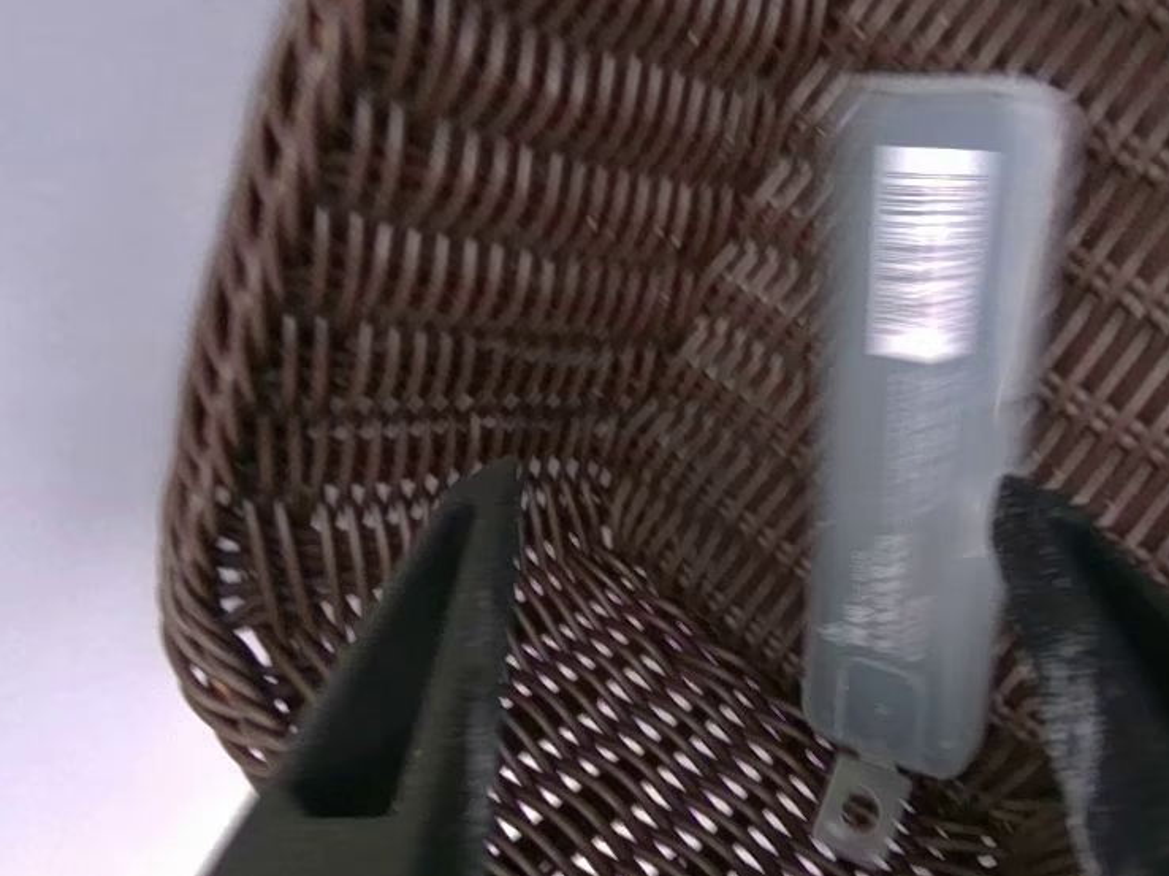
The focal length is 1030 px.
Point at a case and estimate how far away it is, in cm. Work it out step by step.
Location: (929, 423)
Edges: (875, 863), (960, 78)
Size in pixels = √((960 - 875)² + (863 - 78)²) = 790 px
Actual size ≈ 14.8 cm
Depth = focal length · actual size / size in pixels = 1030 · 14.8 / 790 = 19.3 cm
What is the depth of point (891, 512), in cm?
19.1
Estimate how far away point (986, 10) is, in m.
0.188
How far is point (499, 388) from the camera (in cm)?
21.7
